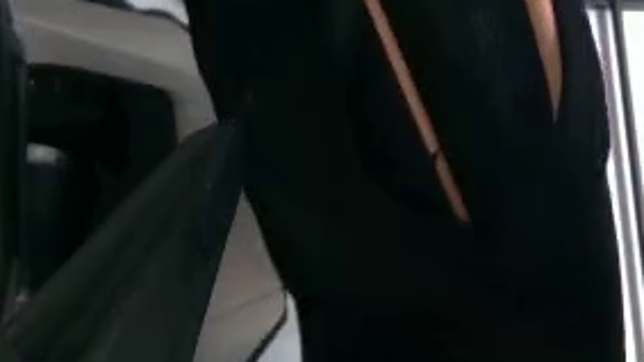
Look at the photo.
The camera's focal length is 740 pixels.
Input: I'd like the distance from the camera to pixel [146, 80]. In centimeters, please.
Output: 84.3 cm
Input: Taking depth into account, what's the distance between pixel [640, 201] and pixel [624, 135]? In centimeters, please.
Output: 10.8 cm
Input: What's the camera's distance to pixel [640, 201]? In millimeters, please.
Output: 1093 mm
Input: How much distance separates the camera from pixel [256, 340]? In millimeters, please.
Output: 815 mm
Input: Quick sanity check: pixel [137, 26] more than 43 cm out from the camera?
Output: yes
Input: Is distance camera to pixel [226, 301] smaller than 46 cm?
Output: no
